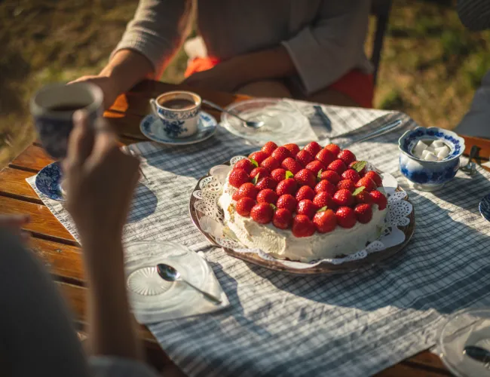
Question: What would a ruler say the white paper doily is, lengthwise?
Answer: about 31.3 centimetres

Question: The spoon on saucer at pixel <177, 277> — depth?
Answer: about 109.2 centimetres

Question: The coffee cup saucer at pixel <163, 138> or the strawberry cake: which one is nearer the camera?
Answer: the strawberry cake

